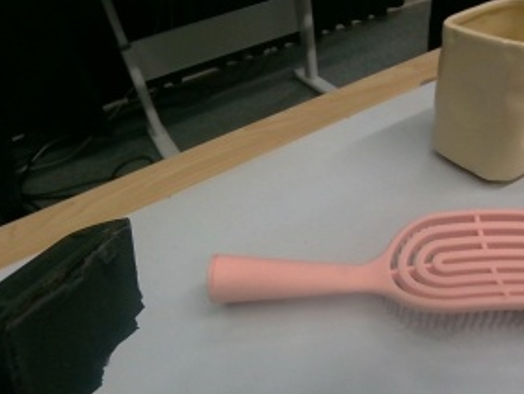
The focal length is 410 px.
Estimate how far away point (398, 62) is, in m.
2.005
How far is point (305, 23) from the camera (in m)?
1.702
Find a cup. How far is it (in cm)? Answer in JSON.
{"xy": [489, 119], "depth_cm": 28.6}
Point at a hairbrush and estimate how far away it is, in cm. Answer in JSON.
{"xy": [458, 262], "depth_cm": 23.2}
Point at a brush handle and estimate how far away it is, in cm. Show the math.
Position in the image: (246, 279)
Opposite edges: (209, 278), (374, 278)
Size in the image = 374 - 209 = 165 px
True size ≈ 9.8 cm
Distance = focal length · true size / size in the image = 410 · 9.8 / 165 = 24.4 cm
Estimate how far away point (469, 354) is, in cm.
22.2
